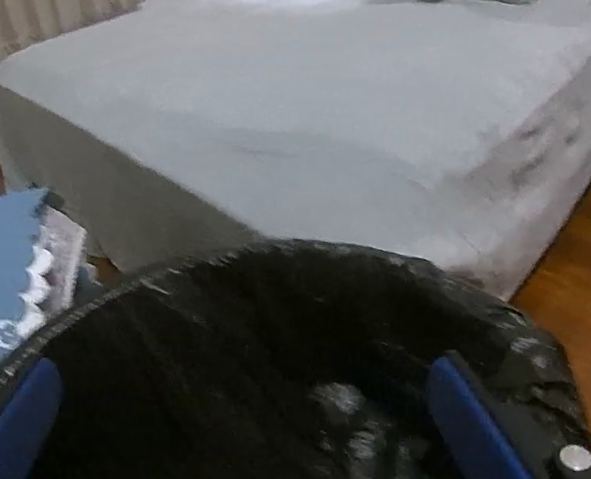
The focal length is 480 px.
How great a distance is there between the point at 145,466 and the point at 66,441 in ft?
0.209

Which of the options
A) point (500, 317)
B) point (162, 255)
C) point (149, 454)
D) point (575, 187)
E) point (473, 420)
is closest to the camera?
point (473, 420)

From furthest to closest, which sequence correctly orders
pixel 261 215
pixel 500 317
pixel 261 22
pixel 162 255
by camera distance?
pixel 261 22 → pixel 162 255 → pixel 261 215 → pixel 500 317

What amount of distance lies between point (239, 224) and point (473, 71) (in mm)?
470

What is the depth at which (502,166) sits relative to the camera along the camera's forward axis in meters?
0.598

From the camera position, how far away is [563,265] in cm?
96.2

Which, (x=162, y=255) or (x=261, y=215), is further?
(x=162, y=255)

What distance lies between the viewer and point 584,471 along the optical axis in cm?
6.8

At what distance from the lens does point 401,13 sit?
1.080 m

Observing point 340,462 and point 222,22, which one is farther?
point 222,22

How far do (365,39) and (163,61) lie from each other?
0.440m

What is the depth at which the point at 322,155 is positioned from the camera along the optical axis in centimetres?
53.4

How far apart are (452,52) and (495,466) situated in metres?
0.838

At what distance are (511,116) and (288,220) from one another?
0.373m

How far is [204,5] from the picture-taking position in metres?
1.546

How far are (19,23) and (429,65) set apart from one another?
192.6 cm

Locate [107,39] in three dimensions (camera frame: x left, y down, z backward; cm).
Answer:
(57.1, -62.4, -131.0)

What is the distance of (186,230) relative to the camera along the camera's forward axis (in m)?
0.643

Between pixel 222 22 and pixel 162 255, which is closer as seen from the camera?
pixel 162 255

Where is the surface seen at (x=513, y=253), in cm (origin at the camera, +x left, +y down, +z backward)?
(-33.4, 2.2, -68.1)

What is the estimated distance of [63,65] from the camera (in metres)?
1.150

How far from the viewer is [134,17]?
1.562m

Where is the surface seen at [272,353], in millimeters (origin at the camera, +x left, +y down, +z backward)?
(15, 82, -336)
